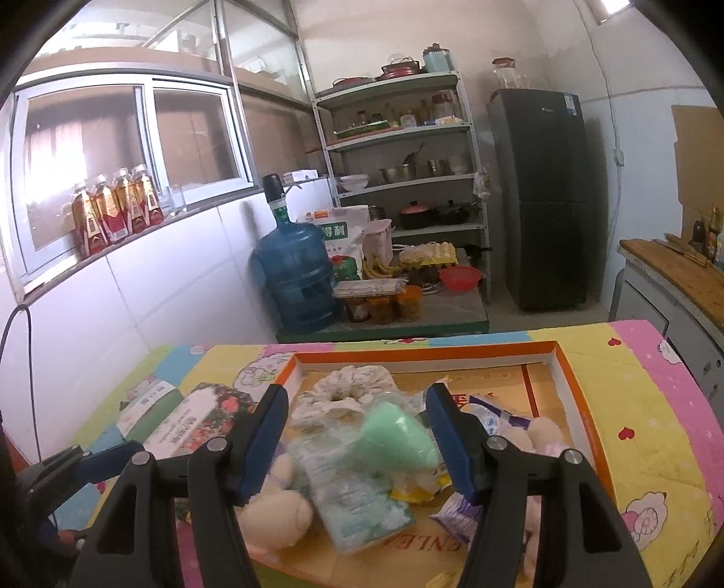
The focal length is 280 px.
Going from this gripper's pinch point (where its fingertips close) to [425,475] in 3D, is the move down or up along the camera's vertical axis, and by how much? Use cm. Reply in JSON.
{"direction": "down", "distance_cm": 6.5}

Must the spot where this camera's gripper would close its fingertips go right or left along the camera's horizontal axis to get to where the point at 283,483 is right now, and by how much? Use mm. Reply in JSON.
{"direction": "left", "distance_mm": 54}

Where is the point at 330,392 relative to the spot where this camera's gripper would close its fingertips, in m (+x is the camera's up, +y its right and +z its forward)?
(-0.038, -0.029, 0.132)

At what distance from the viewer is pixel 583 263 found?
1.407m

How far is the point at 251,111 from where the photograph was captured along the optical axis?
1146 mm

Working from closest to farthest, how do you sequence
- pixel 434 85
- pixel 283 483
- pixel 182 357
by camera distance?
1. pixel 283 483
2. pixel 182 357
3. pixel 434 85

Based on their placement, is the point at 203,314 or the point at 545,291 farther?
the point at 545,291

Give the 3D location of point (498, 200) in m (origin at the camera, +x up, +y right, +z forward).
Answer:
(0.869, 1.047, 1.761)

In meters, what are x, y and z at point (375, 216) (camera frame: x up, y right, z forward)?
(0.703, 0.115, 1.872)

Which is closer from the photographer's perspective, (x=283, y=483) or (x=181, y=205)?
(x=283, y=483)

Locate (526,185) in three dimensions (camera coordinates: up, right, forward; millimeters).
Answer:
(773, 986, 1290)

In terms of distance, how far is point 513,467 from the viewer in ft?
0.202

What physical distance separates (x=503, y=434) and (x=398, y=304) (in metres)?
0.809

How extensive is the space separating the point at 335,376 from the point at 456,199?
78.82 inches

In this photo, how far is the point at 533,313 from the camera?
1660 millimetres

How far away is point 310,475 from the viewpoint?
0.531ft

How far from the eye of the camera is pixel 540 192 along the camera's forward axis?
50.42 inches

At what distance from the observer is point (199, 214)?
722 millimetres

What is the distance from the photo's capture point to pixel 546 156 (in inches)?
45.23

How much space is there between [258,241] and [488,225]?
1.670m

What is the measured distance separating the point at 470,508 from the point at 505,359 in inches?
6.75

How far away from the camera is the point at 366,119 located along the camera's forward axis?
5.583ft

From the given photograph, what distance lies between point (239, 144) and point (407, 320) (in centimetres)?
105.8

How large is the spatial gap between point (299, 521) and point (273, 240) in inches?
36.84

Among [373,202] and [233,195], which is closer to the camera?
[233,195]

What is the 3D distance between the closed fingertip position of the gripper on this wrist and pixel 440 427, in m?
0.044

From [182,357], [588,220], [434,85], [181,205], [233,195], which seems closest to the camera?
[182,357]
